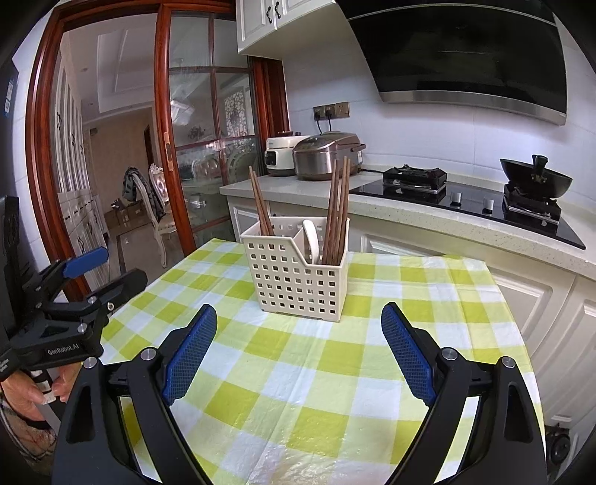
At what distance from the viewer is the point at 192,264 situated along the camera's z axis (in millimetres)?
585

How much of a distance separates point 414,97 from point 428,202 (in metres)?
0.583

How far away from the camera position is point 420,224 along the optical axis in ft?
1.693

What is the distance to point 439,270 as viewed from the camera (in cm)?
43.6

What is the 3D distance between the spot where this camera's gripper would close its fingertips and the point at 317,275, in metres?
0.190

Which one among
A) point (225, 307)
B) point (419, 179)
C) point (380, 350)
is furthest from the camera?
point (419, 179)

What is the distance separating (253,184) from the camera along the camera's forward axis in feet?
1.262

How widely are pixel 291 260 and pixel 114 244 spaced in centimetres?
436.8

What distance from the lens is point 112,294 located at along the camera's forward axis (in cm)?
11.1

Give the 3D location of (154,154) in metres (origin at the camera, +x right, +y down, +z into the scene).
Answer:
(-3.122, -1.971, 3.930)

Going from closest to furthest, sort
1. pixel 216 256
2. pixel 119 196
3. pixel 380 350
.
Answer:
pixel 380 350
pixel 216 256
pixel 119 196

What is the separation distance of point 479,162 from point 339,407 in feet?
3.544

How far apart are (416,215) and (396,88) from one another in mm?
686

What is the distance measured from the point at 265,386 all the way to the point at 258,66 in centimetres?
172.2

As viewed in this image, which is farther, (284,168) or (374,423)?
(284,168)

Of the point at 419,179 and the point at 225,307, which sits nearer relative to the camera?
the point at 225,307

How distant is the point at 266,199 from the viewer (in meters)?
0.929

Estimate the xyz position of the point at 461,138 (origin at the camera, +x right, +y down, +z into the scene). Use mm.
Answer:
(728, -484, 761)

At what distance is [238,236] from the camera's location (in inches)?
50.31

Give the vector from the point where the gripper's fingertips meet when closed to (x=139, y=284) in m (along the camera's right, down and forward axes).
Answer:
(-0.117, -0.009, 0.006)

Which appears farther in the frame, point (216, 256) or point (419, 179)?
point (419, 179)

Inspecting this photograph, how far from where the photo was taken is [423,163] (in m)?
0.949

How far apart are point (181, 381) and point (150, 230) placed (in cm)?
438.5

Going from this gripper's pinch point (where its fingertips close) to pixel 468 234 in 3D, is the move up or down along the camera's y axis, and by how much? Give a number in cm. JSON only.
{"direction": "up", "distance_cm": 6.4}

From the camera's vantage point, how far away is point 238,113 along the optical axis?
130.4 centimetres

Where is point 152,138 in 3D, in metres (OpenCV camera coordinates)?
(-3.272, -2.404, 3.922)

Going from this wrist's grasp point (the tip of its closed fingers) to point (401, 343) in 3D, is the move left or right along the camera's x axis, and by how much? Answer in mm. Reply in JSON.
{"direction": "right", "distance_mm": 47}
